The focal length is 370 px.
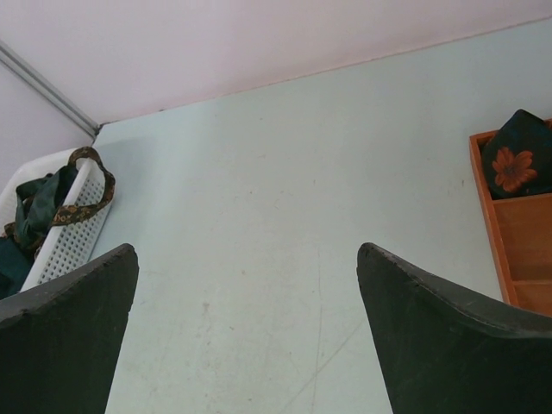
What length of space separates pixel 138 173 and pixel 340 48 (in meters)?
0.46

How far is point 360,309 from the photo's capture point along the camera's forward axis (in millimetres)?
427

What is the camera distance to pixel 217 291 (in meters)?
0.52

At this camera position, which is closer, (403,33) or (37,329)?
(37,329)

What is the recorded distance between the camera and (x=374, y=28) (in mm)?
594

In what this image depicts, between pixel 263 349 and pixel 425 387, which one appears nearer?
pixel 425 387

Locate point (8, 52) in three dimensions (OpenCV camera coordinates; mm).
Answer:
(-603, -349, 783)

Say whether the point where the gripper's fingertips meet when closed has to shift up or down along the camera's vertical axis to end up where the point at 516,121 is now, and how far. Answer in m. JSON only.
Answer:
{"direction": "up", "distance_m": 0.100}

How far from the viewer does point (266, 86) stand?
720mm

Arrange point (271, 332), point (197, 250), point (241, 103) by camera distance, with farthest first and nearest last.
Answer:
1. point (241, 103)
2. point (197, 250)
3. point (271, 332)

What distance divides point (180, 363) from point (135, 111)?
639mm

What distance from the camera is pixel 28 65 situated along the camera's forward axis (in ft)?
2.69

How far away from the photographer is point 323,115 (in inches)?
24.11

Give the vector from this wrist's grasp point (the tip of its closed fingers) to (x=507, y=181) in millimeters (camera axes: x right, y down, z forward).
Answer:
(235, -43, 225)

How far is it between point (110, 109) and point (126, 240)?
41.3cm

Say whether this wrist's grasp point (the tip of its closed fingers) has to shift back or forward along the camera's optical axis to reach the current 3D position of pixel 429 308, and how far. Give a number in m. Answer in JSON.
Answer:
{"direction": "back", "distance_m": 0.057}

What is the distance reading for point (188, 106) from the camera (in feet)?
2.65

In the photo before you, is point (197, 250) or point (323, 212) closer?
point (323, 212)

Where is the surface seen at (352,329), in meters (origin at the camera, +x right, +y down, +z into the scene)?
(0.083, 0.136, 0.418)

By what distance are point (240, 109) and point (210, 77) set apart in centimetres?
10.0

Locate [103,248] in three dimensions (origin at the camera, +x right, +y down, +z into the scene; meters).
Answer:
(-0.326, 0.079, 0.677)

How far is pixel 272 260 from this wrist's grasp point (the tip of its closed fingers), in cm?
36.2

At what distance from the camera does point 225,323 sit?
0.49 m

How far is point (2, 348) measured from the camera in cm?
6.5

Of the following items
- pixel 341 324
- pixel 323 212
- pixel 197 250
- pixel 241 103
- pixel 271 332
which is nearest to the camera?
pixel 341 324

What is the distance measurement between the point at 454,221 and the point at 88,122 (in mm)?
921

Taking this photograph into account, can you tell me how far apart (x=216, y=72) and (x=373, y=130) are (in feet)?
1.15
